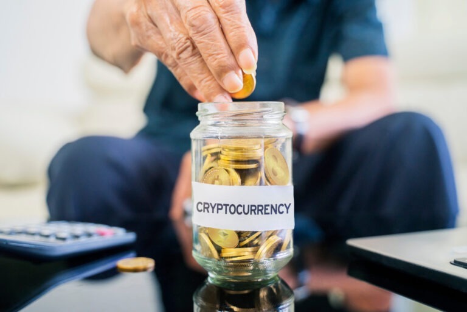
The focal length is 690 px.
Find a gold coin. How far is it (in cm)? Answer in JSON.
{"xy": [240, 156], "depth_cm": 55.5}
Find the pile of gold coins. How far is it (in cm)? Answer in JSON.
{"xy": [243, 173], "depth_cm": 55.9}
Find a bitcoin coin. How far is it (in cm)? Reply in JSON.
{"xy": [238, 164], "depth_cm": 55.7}
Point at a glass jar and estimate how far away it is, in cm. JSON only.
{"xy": [241, 191], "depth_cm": 55.5}
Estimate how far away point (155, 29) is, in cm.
65.8
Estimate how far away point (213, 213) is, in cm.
56.2
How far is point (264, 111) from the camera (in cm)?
56.9
